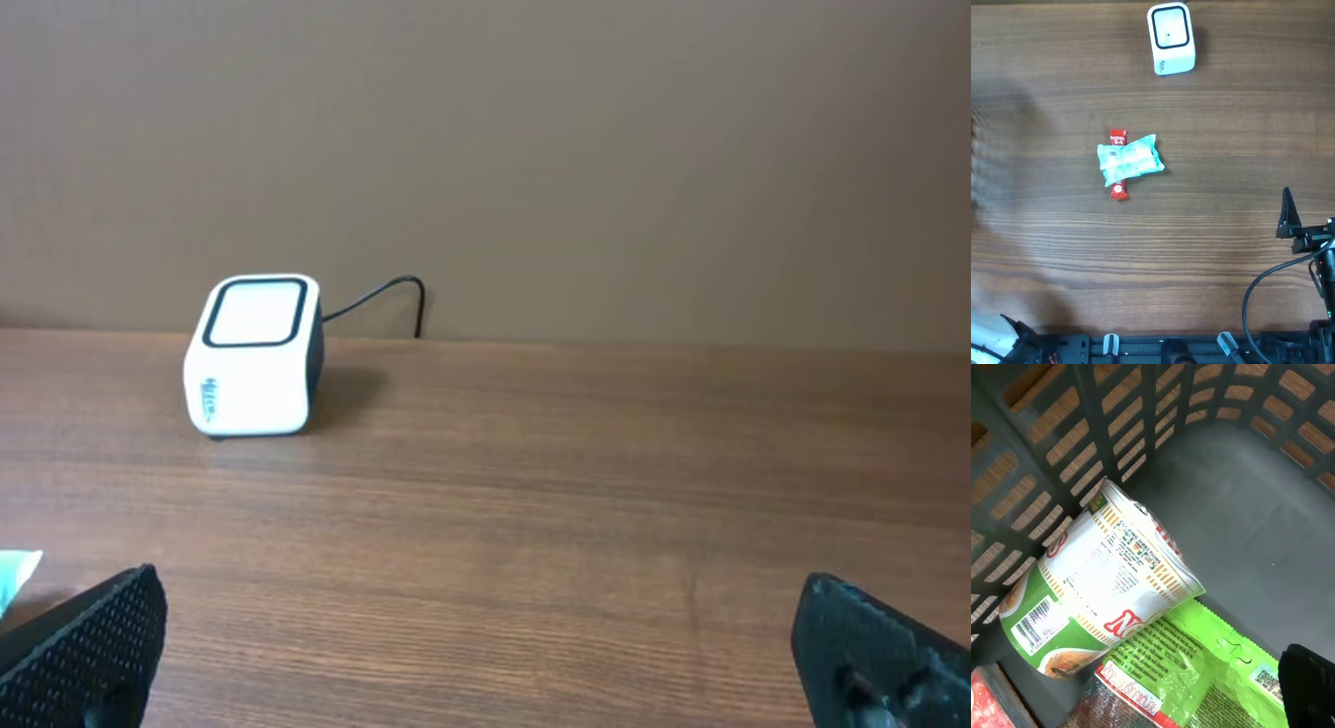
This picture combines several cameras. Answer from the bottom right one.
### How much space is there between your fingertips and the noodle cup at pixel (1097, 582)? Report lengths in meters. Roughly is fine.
It measures 0.09 m.

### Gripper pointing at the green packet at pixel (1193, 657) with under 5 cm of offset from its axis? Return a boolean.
false

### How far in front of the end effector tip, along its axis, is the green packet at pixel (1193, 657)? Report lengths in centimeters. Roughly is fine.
Something like 11 cm.

